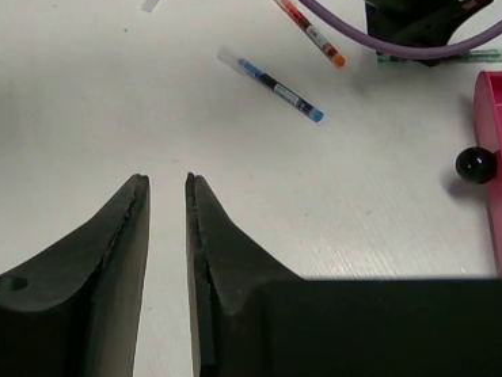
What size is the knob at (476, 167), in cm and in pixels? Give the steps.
True span ≈ 2.8 cm
Endpoints: (476, 147), (476, 182)
Span in the image = 182 − 147 = 35 px
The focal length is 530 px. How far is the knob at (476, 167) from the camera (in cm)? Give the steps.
Distance from the camera = focal length × true span ÷ span in the image = 530 × 2.8 ÷ 35 = 42.4 cm
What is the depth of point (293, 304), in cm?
3.3
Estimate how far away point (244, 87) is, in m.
0.562
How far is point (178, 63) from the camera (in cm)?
60.0
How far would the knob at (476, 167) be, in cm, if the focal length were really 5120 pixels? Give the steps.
Distance from the camera = focal length × true span ÷ span in the image = 5120 × 2.8 ÷ 35 = 409.6 cm
